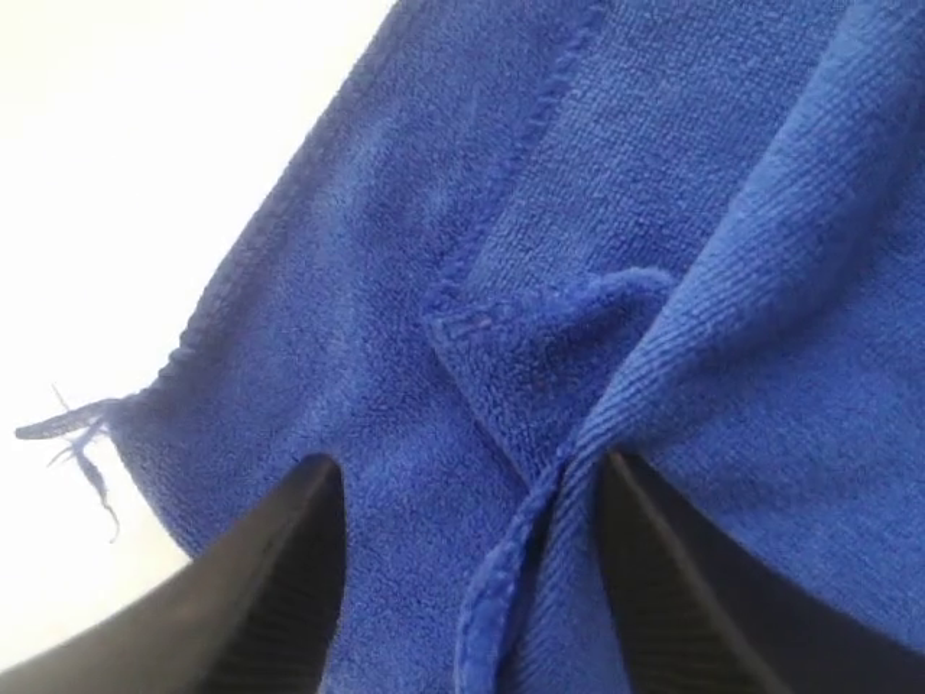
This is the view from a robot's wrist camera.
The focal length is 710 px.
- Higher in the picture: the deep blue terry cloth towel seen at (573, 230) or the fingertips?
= the deep blue terry cloth towel seen at (573, 230)
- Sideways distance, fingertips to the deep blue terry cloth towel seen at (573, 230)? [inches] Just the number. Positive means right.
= 0.9
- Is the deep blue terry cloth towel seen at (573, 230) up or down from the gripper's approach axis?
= up
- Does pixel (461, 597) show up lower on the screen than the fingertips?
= yes
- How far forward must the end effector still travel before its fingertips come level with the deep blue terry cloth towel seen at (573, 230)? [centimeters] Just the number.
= 4.6
